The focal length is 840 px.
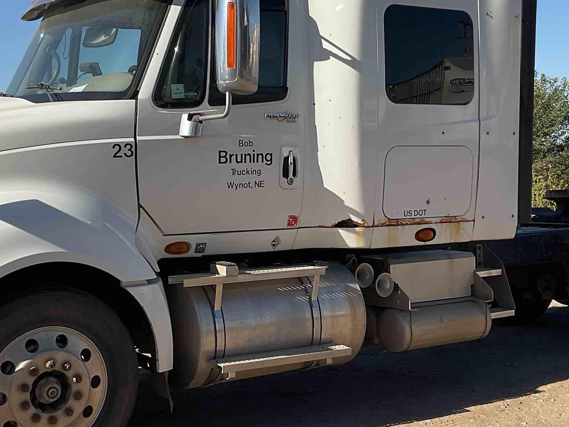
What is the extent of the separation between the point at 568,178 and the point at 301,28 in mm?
18568

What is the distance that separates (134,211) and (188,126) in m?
0.63

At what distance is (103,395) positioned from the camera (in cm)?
473

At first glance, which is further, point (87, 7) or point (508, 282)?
point (508, 282)

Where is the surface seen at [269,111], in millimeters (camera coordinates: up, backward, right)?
(675, -5554, -102)

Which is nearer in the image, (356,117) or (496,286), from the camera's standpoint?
(356,117)

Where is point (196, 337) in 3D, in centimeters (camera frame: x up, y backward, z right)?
(-76, -516, -54)

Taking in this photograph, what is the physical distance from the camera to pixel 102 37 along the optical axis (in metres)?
5.38

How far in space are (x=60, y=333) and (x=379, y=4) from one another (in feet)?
10.1

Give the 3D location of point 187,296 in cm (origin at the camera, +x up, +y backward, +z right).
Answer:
(-51, -523, -60)

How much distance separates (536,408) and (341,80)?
107 inches

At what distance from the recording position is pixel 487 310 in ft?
21.7

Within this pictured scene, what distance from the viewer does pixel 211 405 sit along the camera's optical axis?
6261 mm

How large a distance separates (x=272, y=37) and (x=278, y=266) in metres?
1.54

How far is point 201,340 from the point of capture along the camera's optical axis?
5.15m

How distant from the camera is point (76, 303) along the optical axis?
4.65 metres

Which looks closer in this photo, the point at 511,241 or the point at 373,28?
the point at 373,28

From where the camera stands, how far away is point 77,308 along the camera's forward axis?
465 centimetres

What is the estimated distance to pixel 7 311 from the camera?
446cm

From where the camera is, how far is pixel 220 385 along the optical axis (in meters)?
6.87

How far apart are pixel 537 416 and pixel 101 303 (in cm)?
311
